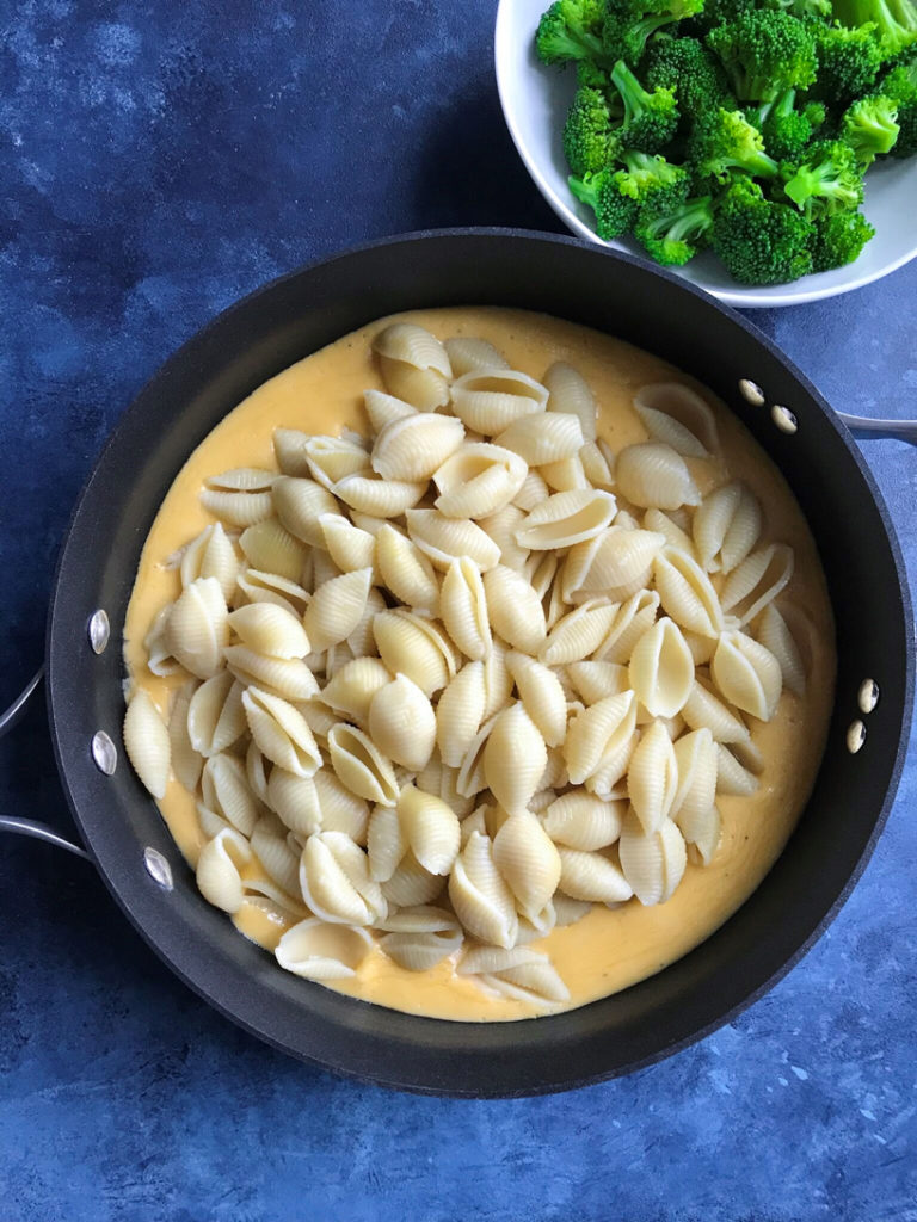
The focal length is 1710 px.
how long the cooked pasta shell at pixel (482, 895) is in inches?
roughly 1.6 in

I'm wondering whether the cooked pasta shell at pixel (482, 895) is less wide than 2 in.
yes

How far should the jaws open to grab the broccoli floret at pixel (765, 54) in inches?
roughly 1.6 in

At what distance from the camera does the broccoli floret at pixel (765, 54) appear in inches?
roughly 24.4 in

